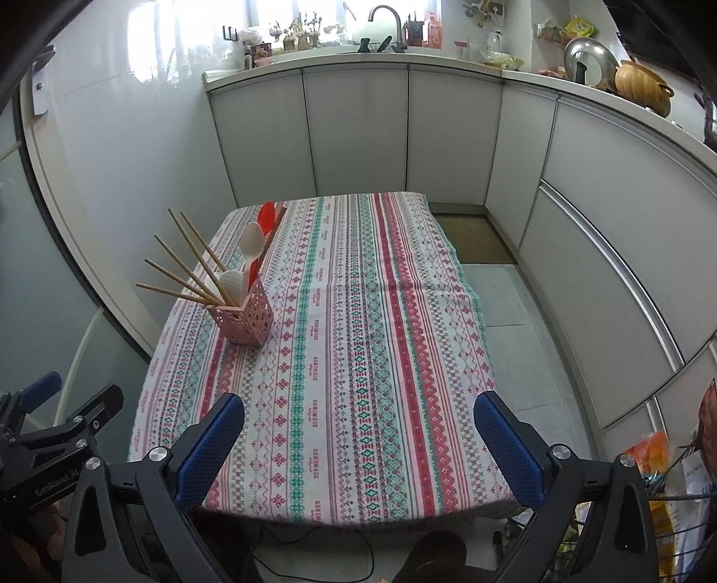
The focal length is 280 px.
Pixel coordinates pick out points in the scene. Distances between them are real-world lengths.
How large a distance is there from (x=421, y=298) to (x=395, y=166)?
33.52 inches

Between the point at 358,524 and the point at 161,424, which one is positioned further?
the point at 161,424

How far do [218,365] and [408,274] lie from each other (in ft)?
1.283

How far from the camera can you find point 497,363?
0.747m

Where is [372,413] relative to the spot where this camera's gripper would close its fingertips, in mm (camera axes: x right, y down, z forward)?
(16, 98, 235)

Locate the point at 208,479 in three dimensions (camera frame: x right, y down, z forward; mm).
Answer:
(-54, 58, 75)

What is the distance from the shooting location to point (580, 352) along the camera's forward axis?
0.613 meters

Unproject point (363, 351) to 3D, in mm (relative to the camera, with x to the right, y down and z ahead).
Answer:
(5, 56, 428)

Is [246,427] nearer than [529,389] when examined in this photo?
Yes

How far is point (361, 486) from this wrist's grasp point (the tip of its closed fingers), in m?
0.245

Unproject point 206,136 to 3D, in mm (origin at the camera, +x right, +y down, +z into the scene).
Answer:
(-617, -720, 809)

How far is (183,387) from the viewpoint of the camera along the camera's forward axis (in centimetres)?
38.6

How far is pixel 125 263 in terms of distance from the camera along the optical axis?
50.8 cm

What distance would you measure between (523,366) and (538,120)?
83.4cm

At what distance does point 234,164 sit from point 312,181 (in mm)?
377

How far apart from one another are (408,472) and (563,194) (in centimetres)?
85.3

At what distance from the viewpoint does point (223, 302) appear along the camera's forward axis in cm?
37.6

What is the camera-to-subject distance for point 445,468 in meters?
0.307

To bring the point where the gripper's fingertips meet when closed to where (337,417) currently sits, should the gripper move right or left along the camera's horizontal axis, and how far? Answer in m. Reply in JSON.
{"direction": "left", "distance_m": 0.032}

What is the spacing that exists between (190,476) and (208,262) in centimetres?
65.6

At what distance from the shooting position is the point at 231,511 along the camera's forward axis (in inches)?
10.64

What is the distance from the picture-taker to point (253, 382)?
0.396 meters

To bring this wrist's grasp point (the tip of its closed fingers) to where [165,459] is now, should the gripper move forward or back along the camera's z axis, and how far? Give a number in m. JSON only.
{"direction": "back", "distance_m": 0.067}

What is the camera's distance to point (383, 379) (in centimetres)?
39.6

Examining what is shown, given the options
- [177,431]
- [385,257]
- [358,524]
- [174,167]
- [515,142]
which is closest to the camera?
[358,524]

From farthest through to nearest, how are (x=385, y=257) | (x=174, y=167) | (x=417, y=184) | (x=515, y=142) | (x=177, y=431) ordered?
(x=417, y=184)
(x=515, y=142)
(x=174, y=167)
(x=385, y=257)
(x=177, y=431)

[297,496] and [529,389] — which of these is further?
[529,389]
